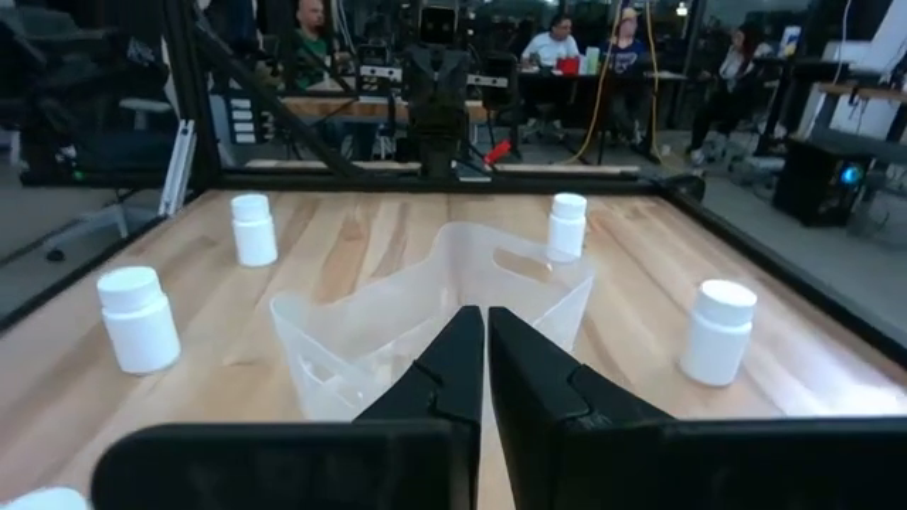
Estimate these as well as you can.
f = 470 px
est. length of the bottle at pixel 136,316: 7.9 cm.
depth at the bottle at pixel 136,316: 32.3 cm.
